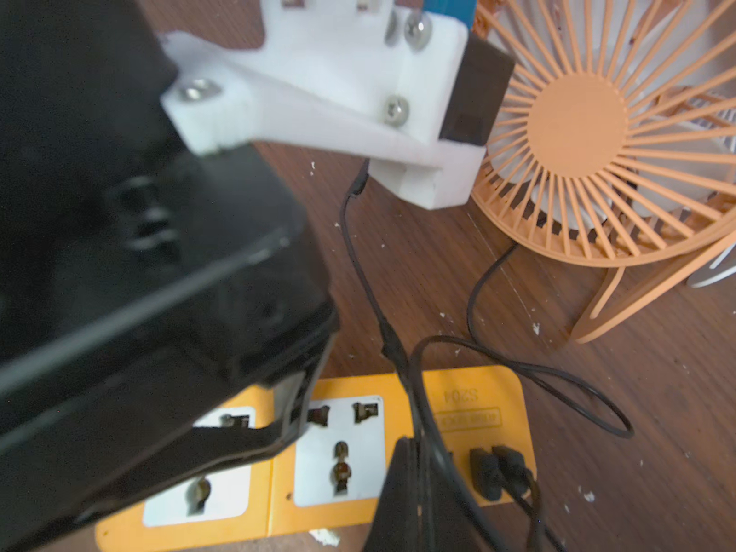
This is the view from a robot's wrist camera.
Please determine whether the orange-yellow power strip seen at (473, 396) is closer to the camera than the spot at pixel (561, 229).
Yes
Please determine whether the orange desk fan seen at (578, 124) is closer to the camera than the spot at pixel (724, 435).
Yes
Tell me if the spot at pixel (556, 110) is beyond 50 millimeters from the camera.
Yes
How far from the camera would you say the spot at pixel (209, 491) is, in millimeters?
About 118 millimeters
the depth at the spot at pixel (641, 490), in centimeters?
About 13.8 centimeters
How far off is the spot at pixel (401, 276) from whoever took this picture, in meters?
About 0.179 meters
